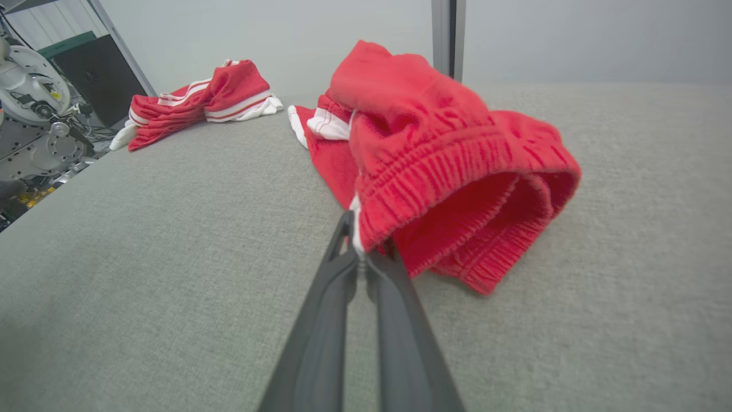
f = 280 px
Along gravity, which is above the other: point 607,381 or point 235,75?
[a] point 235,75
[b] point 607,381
a
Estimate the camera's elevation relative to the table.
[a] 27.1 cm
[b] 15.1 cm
b
